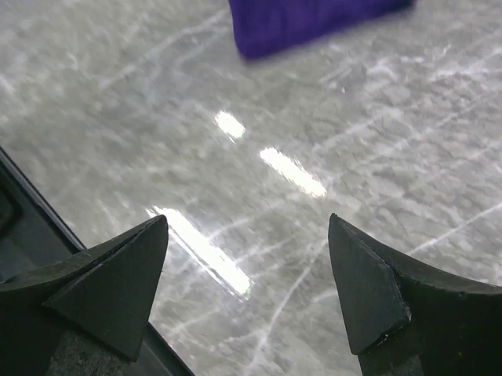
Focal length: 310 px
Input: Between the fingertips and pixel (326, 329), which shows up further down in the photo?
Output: In the photo, pixel (326, 329) appears further down.
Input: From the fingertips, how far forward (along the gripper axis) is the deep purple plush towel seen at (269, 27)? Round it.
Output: Close to 22 centimetres.
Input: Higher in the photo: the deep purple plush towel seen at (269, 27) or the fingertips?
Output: In the photo, the deep purple plush towel seen at (269, 27) appears higher than the fingertips.
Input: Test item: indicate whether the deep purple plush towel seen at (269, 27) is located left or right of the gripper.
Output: Going by the photo, right.
